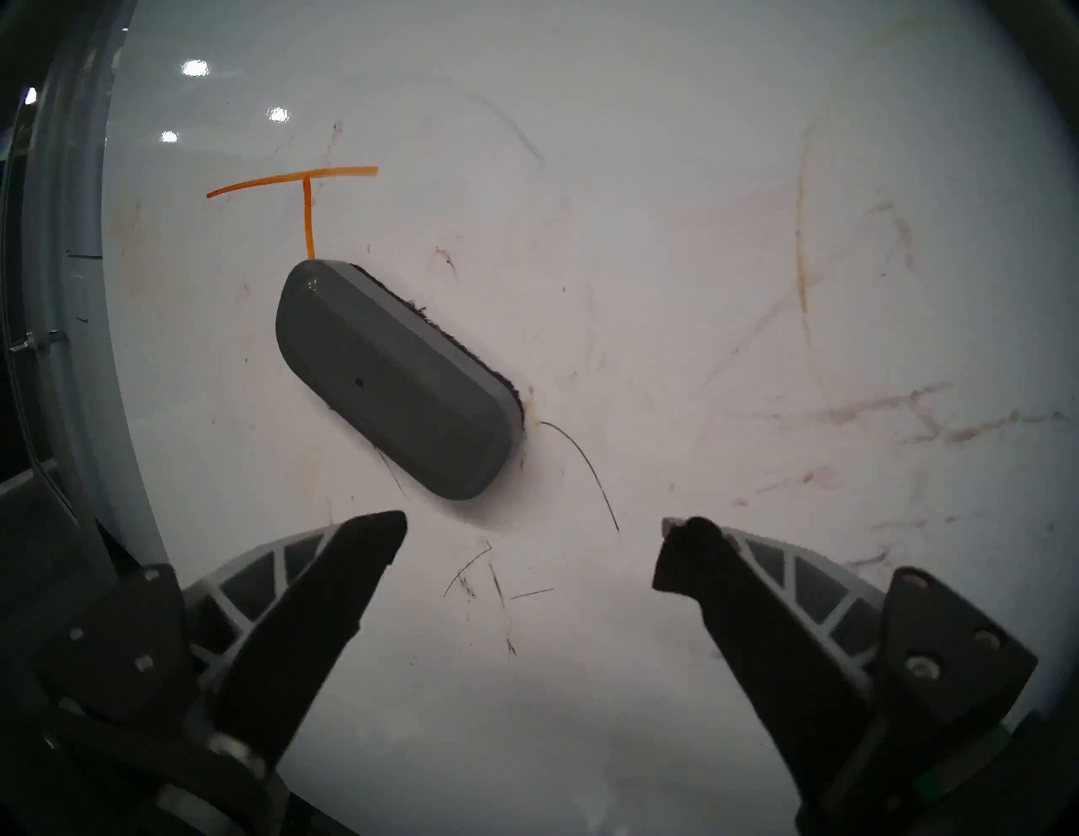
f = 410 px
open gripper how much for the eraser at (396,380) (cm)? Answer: 5.8 cm
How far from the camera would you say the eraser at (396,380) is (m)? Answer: 0.162 m
